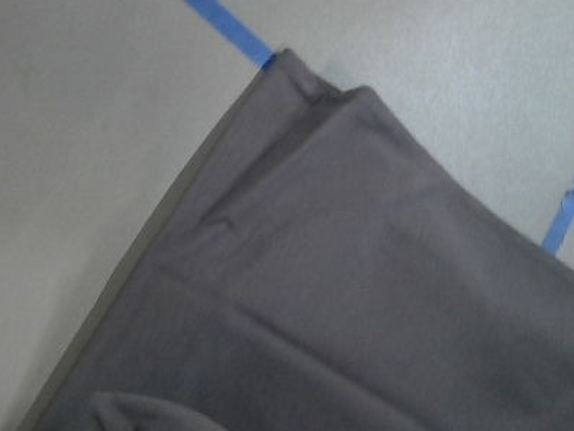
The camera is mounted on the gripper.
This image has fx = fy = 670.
(1) Find how much deeper the spot at 486,64 is than the spot at 5,135 in this image. Answer in centimetres. Digits only.
Solution: 9.3
(2) Tell me the distance from the camera to the spot at 564,341. Answer in centimetres. Digits only.
Solution: 33.2
(3) Hey, which is nearer the camera, the spot at 464,84 or the spot at 234,298?
Solution: spot at 234,298
(4) depth from camera for the spot at 381,187
Answer in centimetres. Digits only.
Solution: 30.1
